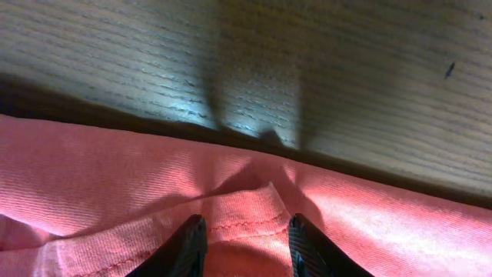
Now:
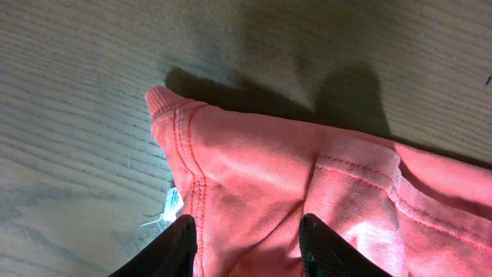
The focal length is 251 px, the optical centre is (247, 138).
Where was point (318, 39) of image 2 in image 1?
[175, 22]
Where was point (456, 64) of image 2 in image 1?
[399, 47]
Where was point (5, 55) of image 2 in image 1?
out of view
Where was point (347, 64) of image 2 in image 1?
[228, 57]
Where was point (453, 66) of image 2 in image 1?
[395, 51]
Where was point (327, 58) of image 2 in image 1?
[194, 51]
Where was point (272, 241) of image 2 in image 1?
out of view
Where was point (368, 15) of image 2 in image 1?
out of view
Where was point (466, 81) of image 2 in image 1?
[416, 72]
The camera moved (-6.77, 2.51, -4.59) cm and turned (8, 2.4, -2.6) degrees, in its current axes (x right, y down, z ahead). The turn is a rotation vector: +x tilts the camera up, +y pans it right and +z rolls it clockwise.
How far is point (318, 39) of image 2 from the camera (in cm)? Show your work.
Match in image 1: (175, 22)
Lens distortion: small
Without the rotation = (175, 22) rotated by (-8, -2.4, 2.6) degrees = (172, 58)
Parallax in x = 172 - 318 = -146 px
Pixels from centre = 172 - 247 = -75 px
Depth = (focal length × move right - pixels from centre × move ahead) / parallax = (251 × (-6.77) - (-75) × (-4.59)) / (-146) = (-1699.27 - 344.25) / (-146) = -2043.52 / (-146) = 14.0 cm
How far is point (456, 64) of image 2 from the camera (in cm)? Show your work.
Match in image 1: (399, 47)
Lens distortion: small
Without the rotation = (399, 47) rotated by (-8, -2.4, 2.6) degrees = (383, 93)
Parallax in x = 383 - 456 = -73 px
Pixels from centre = 383 - 247 = 136 px
Depth = (focal length × move right - pixels from centre × move ahead) / parallax = (251 × (-6.77) - 136 × (-4.59)) / (-73) = (-1699.27 - (-624.24)) / (-73) = -1075.03 / (-73) = 14.7 cm
